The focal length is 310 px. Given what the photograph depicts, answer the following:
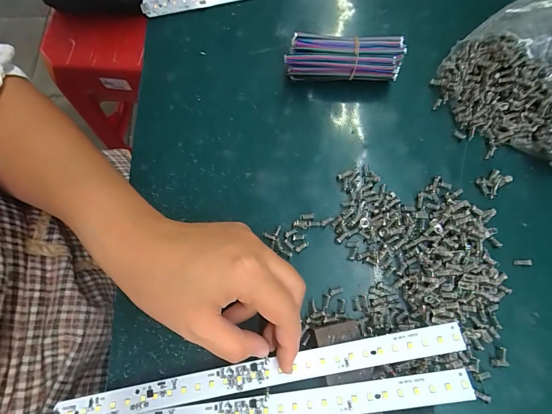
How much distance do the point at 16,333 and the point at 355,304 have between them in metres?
0.26

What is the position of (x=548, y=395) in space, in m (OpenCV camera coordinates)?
(0.199, 0.138, 0.228)

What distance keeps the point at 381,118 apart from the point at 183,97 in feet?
0.63

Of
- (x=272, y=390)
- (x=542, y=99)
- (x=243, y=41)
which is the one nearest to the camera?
(x=272, y=390)

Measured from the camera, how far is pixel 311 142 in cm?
28.9

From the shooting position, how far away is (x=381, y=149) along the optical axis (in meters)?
0.29

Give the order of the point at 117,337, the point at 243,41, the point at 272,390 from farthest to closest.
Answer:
the point at 243,41
the point at 117,337
the point at 272,390

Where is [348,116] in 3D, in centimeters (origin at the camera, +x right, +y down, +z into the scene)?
(6.9, -8.6, 29.6)

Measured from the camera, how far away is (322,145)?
0.29 meters

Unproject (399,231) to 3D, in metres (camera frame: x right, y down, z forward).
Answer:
(0.102, 0.020, 0.257)

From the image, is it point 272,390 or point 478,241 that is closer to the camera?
point 272,390

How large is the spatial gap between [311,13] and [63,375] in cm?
40.4

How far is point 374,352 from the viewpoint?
0.22m

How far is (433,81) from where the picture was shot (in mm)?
300

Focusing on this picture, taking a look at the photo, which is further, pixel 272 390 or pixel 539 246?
pixel 539 246

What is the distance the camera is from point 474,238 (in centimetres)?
25.3

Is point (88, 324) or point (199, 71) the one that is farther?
point (199, 71)

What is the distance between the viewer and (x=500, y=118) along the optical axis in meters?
0.28

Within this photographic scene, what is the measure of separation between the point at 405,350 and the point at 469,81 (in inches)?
9.75

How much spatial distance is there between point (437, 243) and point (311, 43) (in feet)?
0.67

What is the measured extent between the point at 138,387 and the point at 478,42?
405 millimetres

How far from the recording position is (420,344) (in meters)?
0.21

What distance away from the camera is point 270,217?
0.883 ft
